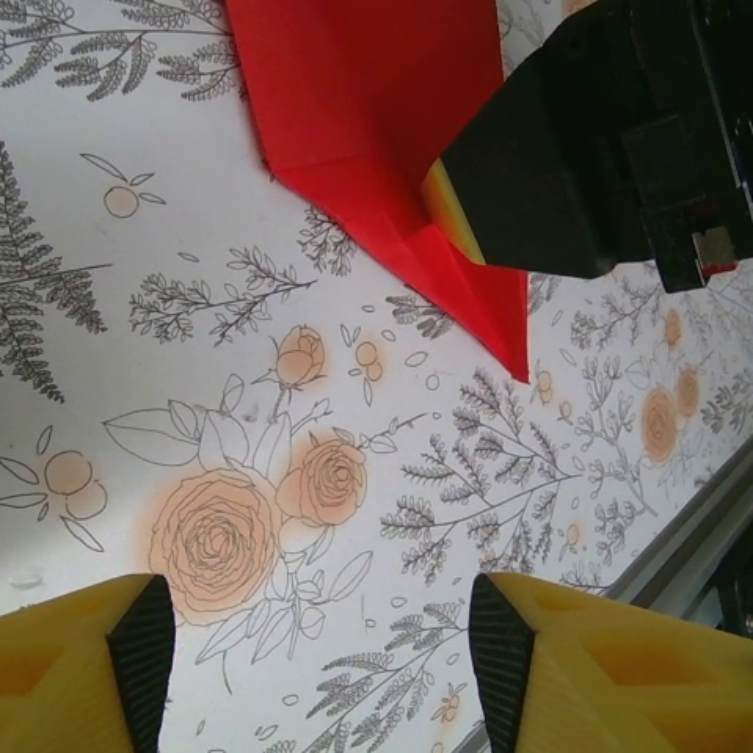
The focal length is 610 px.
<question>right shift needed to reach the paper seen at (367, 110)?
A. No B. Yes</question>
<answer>B.</answer>
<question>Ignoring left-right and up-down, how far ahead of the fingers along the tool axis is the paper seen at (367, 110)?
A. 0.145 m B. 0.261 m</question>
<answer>A.</answer>
